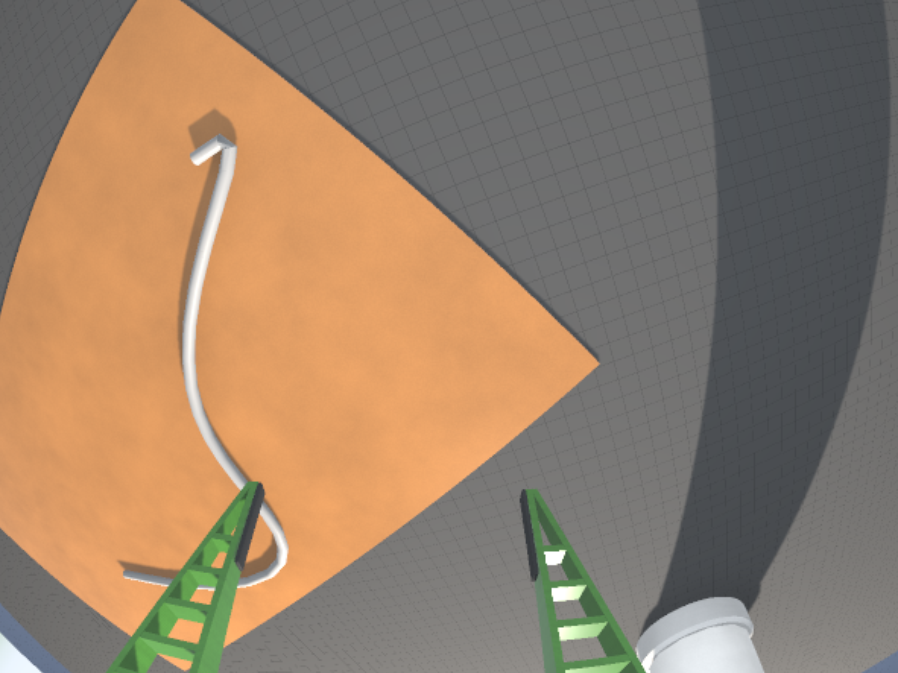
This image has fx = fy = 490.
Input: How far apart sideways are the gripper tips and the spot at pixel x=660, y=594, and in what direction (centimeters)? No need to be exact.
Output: Right 16 cm
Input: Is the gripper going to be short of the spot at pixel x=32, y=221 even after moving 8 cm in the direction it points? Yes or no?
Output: Yes
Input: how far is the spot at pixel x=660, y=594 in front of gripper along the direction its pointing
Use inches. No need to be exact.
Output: 2 in
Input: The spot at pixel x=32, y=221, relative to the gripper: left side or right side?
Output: Left
